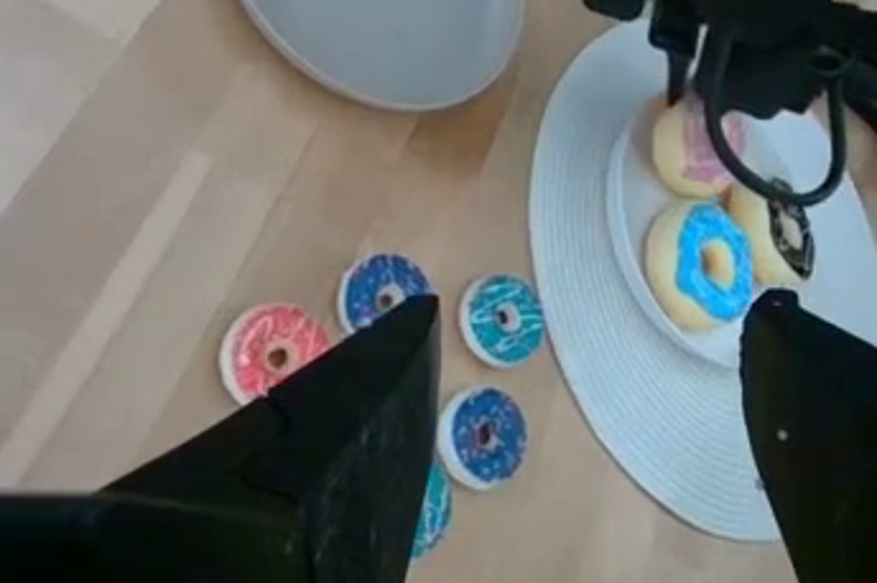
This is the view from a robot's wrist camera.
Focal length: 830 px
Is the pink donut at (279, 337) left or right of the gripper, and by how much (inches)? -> Roughly 4.6 in to the left for the pink donut at (279, 337).
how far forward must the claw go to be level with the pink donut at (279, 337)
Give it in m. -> Still 0.224 m.
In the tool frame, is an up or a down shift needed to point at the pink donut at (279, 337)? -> In the end effector's frame, pointing straight at the pink donut at (279, 337) requires the gripper to move down.
